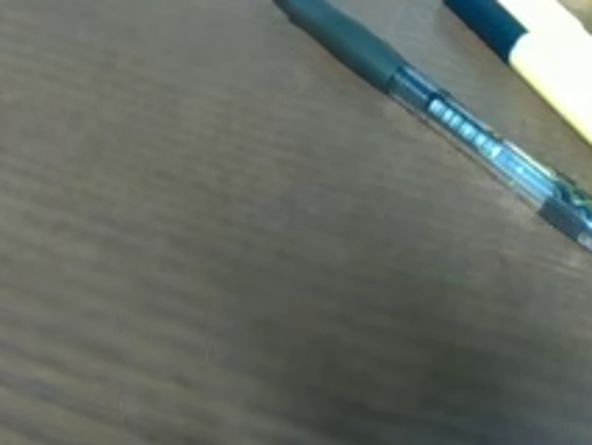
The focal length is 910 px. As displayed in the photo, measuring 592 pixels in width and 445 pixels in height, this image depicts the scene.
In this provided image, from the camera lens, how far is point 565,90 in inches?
9.85

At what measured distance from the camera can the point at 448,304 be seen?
0.223 meters

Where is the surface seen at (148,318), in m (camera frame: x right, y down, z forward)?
(-0.032, 0.022, 0.219)

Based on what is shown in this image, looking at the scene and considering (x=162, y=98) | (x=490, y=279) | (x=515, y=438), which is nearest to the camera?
(x=515, y=438)

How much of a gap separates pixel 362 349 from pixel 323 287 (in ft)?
0.062

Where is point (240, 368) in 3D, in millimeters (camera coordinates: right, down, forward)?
(-12, 33, 213)

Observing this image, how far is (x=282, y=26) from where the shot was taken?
0.893 ft

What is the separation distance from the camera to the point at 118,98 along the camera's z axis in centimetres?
25.5

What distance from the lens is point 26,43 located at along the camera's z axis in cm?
26.3

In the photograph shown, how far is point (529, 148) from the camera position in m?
0.251

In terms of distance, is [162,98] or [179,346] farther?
[162,98]

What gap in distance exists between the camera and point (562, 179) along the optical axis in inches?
9.34

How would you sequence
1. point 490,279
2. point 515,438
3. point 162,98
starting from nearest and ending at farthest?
point 515,438 < point 490,279 < point 162,98

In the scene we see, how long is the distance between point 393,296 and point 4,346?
0.289 feet

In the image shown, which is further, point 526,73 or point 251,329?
point 526,73

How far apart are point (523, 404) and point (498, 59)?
4.36 inches

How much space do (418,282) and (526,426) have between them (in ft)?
0.148

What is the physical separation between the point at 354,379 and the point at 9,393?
74mm

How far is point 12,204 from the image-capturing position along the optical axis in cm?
23.5

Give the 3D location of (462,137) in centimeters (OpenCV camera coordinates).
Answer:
(4.6, -2.3, 24.7)

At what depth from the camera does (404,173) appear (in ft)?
0.802

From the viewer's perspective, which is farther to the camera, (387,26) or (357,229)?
(387,26)
